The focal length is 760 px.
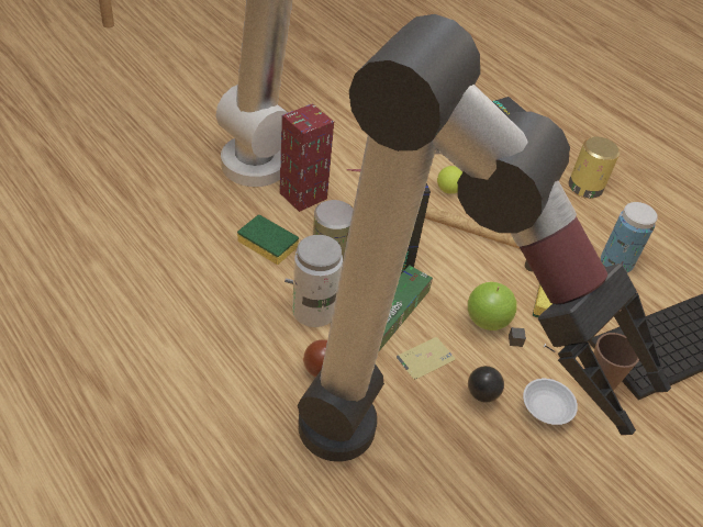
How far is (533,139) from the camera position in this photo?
76.1 centimetres

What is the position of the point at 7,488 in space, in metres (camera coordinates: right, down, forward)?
(-0.472, 0.308, 1.046)

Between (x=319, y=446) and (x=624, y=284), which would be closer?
(x=624, y=284)

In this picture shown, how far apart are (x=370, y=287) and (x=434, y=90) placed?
11.24 inches

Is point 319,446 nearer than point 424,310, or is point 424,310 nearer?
point 319,446

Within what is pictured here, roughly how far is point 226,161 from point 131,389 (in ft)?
1.73

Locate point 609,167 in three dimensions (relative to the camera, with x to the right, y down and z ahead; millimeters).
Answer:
(516, -193, 1529)

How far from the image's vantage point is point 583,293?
0.78 meters

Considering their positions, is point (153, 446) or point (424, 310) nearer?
point (153, 446)

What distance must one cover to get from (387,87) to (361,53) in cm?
129.7

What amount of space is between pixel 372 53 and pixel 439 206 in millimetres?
573

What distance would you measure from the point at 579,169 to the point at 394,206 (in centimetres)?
90.3

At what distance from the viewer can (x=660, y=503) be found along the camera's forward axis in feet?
3.68

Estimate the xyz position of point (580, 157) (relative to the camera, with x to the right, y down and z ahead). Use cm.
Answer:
(46.5, -21.5, 154.9)

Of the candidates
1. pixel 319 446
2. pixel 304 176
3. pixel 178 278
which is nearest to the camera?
pixel 319 446

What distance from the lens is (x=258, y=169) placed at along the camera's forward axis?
4.935 ft

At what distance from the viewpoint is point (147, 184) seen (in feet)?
4.91

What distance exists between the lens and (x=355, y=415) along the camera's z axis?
1.04 metres

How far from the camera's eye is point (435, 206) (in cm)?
152.9

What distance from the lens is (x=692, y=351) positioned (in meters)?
1.30

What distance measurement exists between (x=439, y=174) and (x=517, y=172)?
31.87 inches

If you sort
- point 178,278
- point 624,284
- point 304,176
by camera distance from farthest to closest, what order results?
point 304,176, point 178,278, point 624,284

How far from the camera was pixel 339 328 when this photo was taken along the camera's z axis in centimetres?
94.0
